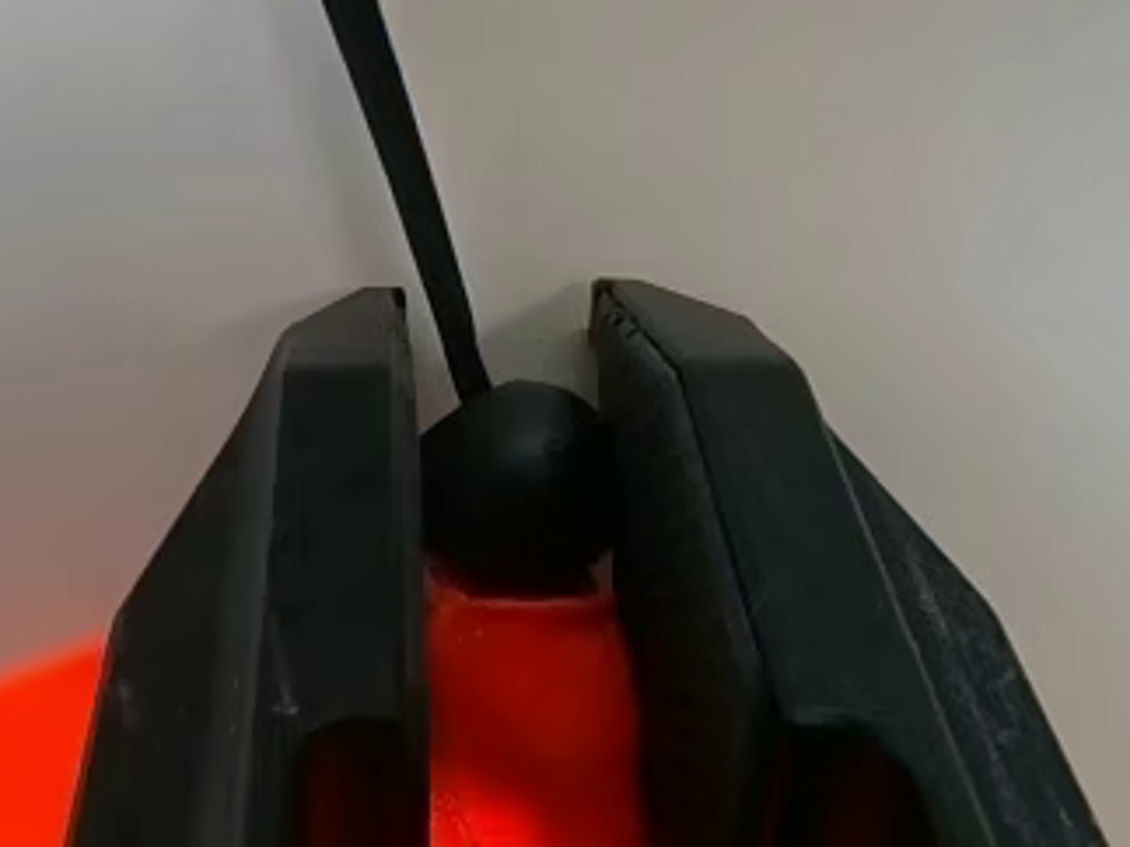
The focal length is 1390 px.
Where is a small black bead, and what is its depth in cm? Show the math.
Position in the image: (509, 484)
Endpoints: (517, 383), (517, 593)
Apparent size = 593 − 383 = 210 px
Physical size ≈ 1.4 cm
Distance = focal length × physical size / apparent size = 1390 × 1.4 / 210 = 9.3 cm
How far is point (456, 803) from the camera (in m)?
0.088
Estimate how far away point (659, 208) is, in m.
0.107
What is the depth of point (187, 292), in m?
0.108
